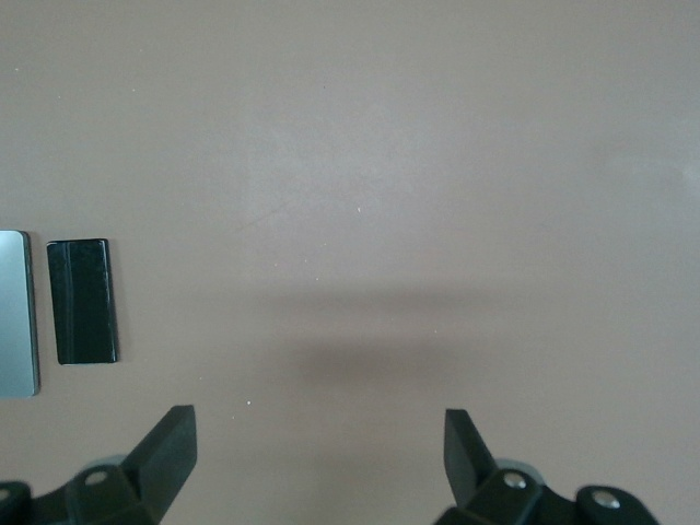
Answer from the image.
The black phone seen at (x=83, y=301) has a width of 8 centimetres.
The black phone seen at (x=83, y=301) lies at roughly 53 centimetres from the camera.
